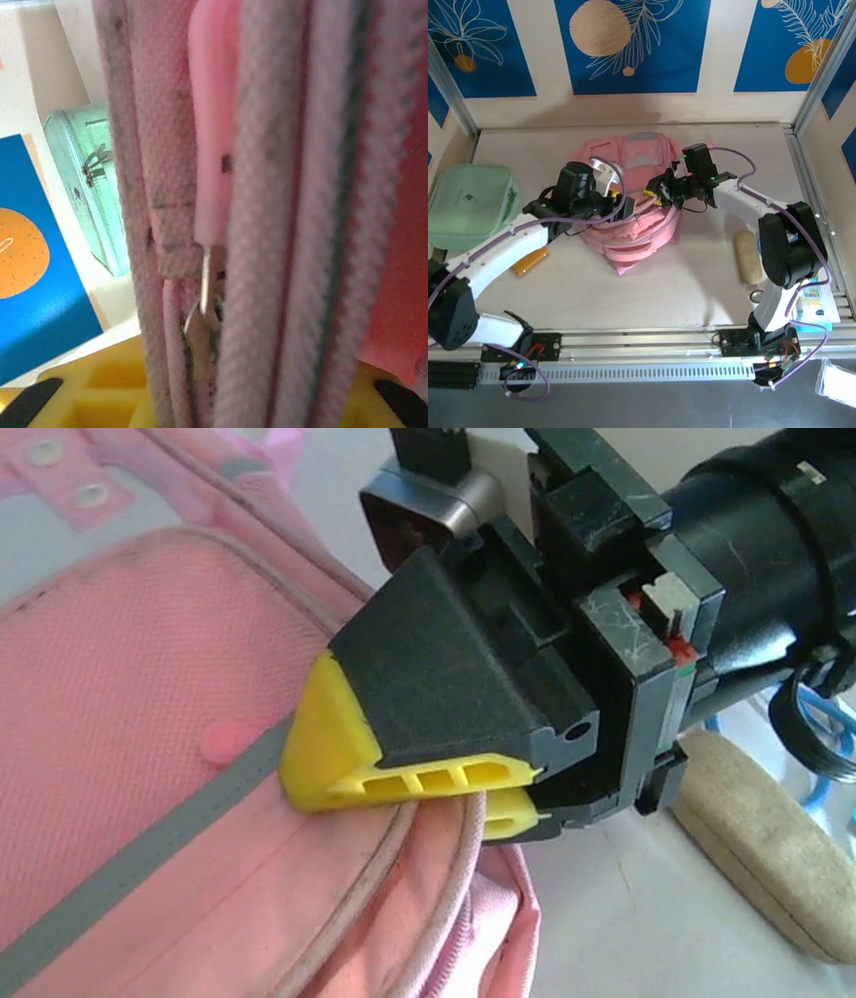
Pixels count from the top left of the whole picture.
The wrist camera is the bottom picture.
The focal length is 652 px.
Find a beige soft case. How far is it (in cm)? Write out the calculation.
Position in the image: (777, 840)
Opposite edges: (734, 888), (810, 817)
Size in the image = √((810 − 734)² + (888 − 817)²) = 104 px
Actual size ≈ 6.2 cm
Distance = focal length × actual size ÷ size in the image = 652 × 6.2 ÷ 104 = 38.9 cm
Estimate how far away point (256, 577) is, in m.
0.215
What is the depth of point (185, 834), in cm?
16.8
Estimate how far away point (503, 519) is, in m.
0.156
